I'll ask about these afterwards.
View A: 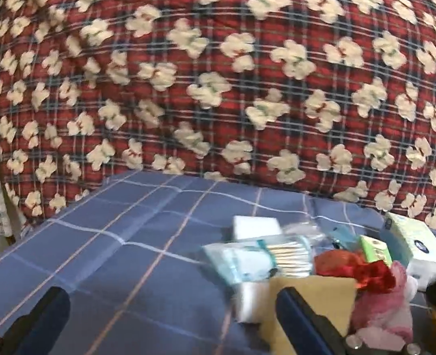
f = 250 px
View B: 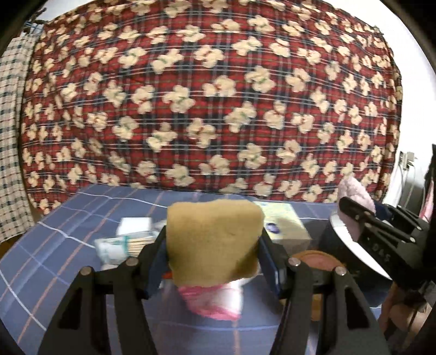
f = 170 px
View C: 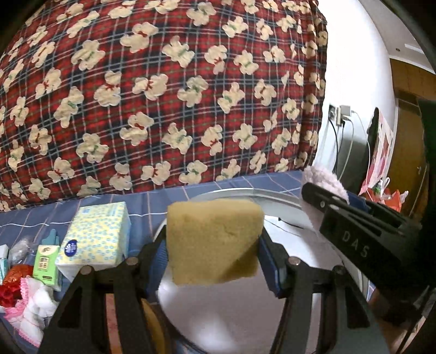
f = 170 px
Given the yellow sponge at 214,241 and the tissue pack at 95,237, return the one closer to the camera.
yellow sponge
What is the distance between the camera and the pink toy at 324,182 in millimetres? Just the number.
137
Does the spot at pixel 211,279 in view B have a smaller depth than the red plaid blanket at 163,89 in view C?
Yes.
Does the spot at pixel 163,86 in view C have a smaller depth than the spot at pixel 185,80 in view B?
Yes.
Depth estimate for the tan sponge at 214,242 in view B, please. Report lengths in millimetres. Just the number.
98
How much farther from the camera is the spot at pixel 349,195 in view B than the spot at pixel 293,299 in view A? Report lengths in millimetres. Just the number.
56
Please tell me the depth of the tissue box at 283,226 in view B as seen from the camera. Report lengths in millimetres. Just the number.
263
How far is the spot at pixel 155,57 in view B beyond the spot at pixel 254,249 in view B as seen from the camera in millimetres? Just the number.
211
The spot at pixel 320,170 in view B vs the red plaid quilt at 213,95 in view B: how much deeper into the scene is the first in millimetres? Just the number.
106
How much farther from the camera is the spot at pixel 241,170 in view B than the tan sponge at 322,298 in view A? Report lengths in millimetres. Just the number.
299
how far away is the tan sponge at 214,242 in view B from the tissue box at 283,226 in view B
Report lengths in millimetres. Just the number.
206
